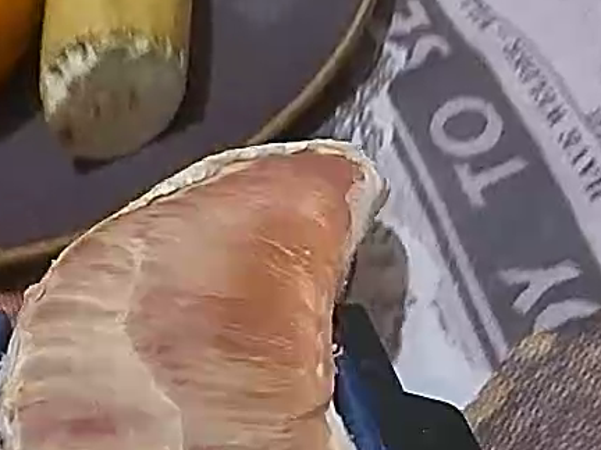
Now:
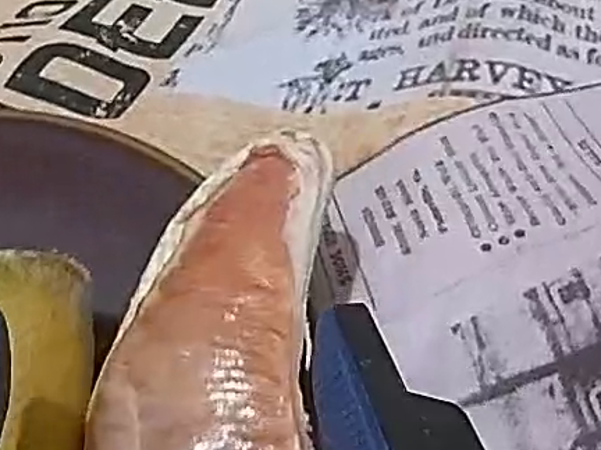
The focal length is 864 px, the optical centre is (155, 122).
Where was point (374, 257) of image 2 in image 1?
out of view
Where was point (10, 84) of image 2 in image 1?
out of view
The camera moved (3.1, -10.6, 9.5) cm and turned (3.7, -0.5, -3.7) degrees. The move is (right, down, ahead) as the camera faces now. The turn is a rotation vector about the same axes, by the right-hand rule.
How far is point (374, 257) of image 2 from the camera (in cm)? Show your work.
Match in image 1: out of view, so can't triangulate
Depth ≈ 17.1 cm
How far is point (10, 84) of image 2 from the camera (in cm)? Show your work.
Match in image 1: out of view, so can't triangulate
Depth ≈ 25.9 cm
